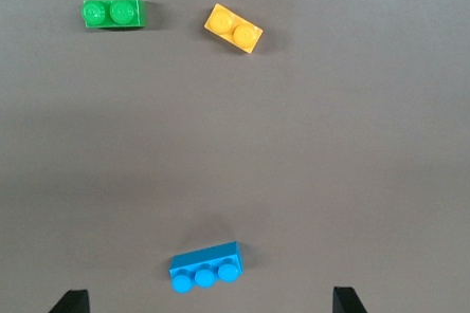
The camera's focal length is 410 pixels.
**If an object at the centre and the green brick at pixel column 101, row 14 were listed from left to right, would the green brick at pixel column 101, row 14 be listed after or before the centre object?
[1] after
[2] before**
[2]

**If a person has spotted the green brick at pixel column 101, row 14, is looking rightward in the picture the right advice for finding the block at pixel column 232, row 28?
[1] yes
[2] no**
[1]

